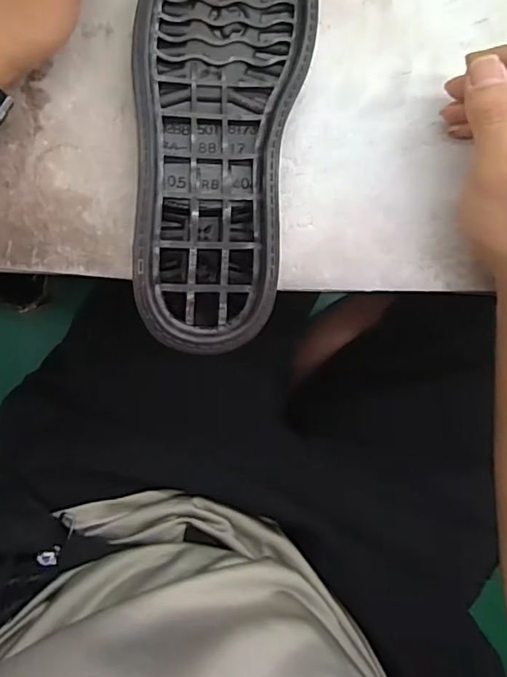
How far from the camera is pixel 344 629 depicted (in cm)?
44.9

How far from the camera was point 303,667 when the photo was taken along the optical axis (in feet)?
1.186

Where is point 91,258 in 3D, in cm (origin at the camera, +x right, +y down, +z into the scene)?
(-9.6, -4.9, 31.0)

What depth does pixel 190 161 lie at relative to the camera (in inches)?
11.46

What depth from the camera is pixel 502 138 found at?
10.29 inches

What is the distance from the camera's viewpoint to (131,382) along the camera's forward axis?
0.437 metres

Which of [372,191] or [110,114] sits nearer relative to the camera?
[110,114]

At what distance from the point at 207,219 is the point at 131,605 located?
20.1 cm

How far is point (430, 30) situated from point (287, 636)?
1.234ft

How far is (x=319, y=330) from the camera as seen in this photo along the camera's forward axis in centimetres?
62.1

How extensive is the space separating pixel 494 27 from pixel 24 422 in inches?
17.42

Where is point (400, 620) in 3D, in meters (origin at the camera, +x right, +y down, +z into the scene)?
(0.115, 0.212, 0.516)

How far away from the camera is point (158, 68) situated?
0.290 metres

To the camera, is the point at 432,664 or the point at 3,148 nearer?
the point at 3,148

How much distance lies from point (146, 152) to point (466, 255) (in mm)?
205

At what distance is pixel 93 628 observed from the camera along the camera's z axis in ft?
0.918

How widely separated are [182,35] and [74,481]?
0.324 m

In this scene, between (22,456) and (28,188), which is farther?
(22,456)

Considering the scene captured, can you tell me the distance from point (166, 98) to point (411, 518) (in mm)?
414

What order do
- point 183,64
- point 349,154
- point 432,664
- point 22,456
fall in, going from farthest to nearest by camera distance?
point 432,664, point 22,456, point 349,154, point 183,64

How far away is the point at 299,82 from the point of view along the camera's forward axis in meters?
0.289

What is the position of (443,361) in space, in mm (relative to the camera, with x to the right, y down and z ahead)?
(170, 11, 521)

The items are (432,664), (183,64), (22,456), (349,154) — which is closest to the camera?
(183,64)
